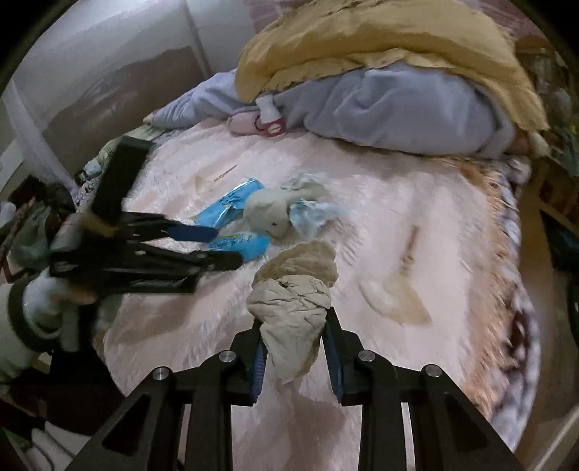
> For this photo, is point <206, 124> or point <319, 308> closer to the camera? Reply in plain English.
Point <319, 308>, I think.
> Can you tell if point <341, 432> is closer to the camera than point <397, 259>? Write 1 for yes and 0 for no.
1
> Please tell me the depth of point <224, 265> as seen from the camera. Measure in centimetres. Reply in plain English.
20.8 centimetres.
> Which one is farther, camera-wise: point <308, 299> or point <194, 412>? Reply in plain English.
It's point <308, 299>.
